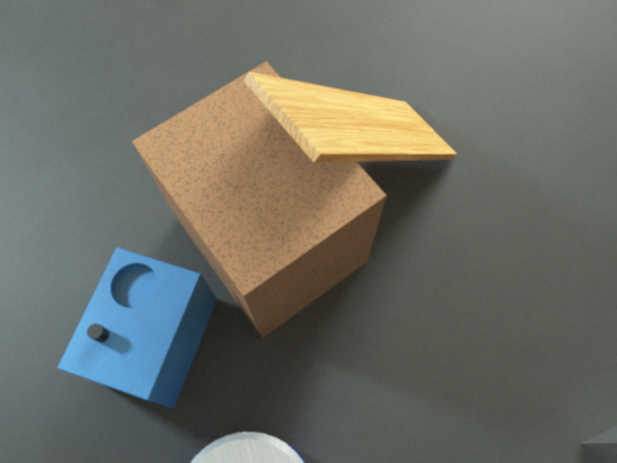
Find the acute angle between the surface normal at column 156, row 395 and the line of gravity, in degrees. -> 90°
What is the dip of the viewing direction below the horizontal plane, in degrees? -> 68°
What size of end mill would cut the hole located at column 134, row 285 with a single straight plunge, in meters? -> 0.029m
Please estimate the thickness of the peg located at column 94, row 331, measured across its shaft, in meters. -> 0.009m
